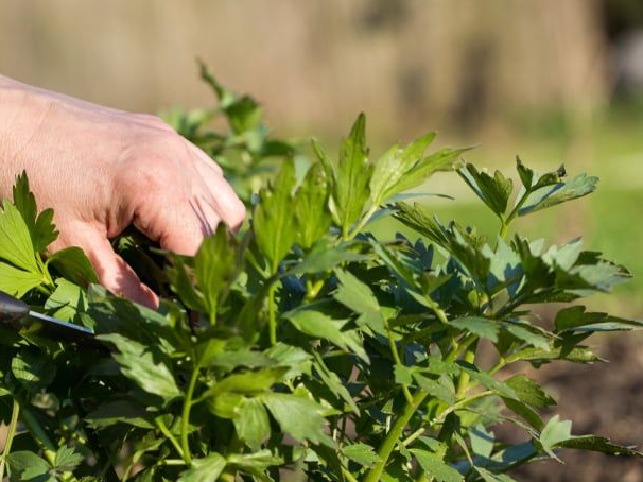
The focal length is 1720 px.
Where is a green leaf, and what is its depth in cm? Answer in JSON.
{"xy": [350, 176], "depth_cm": 65.8}
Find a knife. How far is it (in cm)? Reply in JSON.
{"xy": [38, 321], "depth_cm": 71.2}
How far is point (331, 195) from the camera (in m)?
0.66
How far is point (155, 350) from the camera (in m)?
0.66
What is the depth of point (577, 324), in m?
0.67
